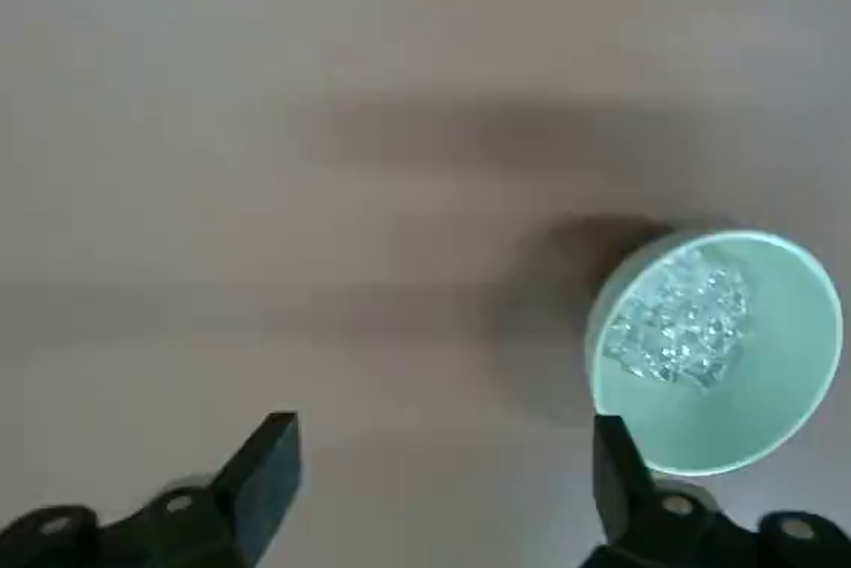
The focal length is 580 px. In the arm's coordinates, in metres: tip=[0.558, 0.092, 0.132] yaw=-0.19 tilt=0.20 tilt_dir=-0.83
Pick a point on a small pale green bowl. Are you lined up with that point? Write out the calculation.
Small pale green bowl: at (690, 431)
Spot straight below the gripper: (423, 279)
Error right in the picture: about 0.132 m
Error up in the picture: about -0.078 m
Picture right, in the arm's axes = (cos(yaw), sin(yaw)) = (cos(-0.19), sin(-0.19)) = (0.982, -0.189)
Picture up, in the arm's axes = (-sin(yaw), cos(yaw)) = (0.189, 0.982)
Move = error right * picture right + error up * picture up = 0.132 * (0.982, -0.189) + (-0.078) * (0.189, 0.982) = (0.115, -0.102) m
New position = tip + move = (0.558, 0.092) + (0.115, -0.102) = (0.673, -0.010) m
Distance to move = sqrt(0.115^2 + (-0.102)^2) = 0.154 m
Lined up (within 0.02 m)? 0.154 >= 0.02, so no
